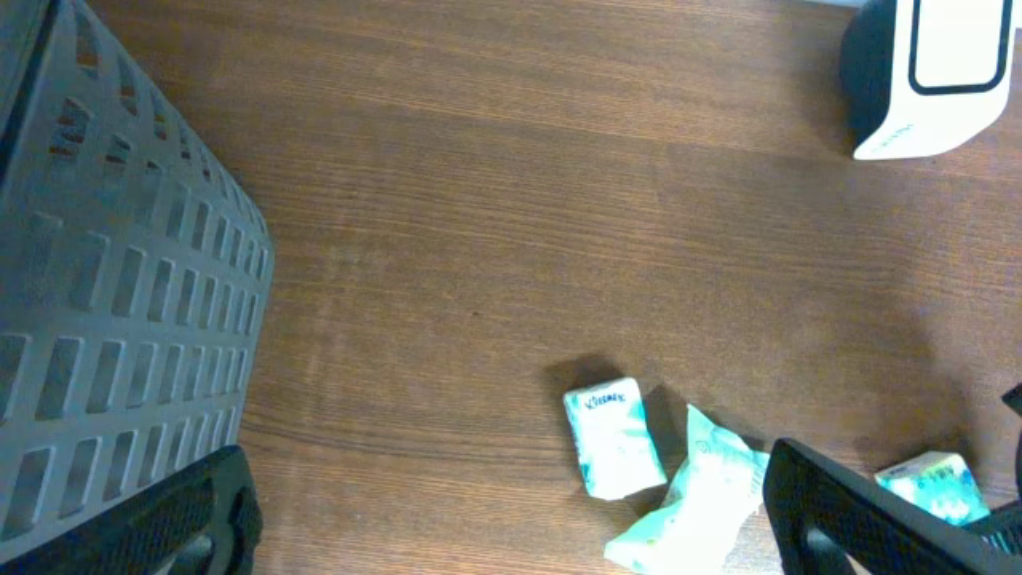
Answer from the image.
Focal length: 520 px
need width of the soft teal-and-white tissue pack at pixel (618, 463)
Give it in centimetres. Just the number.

4.8

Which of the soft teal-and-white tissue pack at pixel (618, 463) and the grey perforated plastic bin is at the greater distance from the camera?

soft teal-and-white tissue pack

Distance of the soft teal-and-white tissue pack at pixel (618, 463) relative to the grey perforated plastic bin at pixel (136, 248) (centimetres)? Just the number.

29.9

